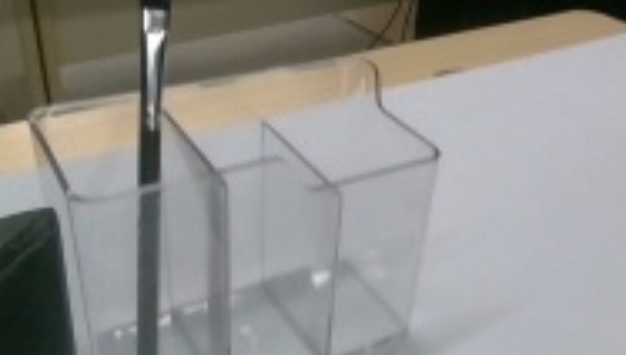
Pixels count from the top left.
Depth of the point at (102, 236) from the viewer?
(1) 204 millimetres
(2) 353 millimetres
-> 1
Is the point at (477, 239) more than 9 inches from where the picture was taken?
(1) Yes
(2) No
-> 1
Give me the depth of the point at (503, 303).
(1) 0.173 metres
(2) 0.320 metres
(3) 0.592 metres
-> 2
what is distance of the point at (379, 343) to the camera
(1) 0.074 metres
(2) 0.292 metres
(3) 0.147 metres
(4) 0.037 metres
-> 2
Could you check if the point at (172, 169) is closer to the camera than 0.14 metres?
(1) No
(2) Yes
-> 1
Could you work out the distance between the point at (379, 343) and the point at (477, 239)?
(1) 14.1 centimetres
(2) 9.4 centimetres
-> 2
